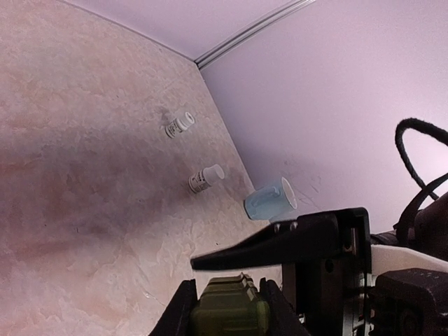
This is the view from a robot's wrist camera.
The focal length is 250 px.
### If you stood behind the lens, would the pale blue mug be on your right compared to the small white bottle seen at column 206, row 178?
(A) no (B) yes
B

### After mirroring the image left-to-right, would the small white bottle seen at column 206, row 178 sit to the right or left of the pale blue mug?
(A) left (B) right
B

